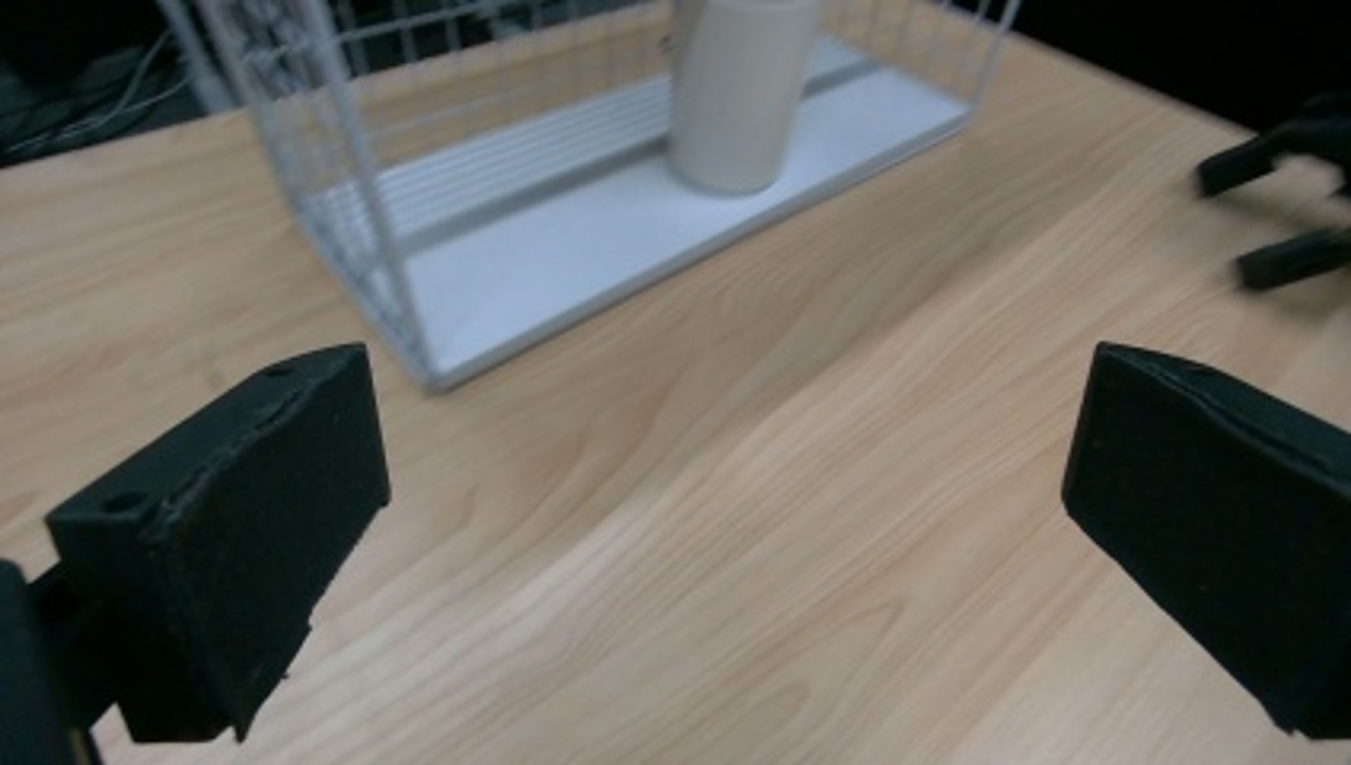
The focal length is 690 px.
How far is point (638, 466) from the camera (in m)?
0.28
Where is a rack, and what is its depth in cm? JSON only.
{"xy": [527, 272], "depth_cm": 32.8}
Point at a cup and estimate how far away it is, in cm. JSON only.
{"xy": [734, 87], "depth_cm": 32.3}
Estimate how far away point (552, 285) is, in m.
0.32
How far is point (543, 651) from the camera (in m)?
0.23
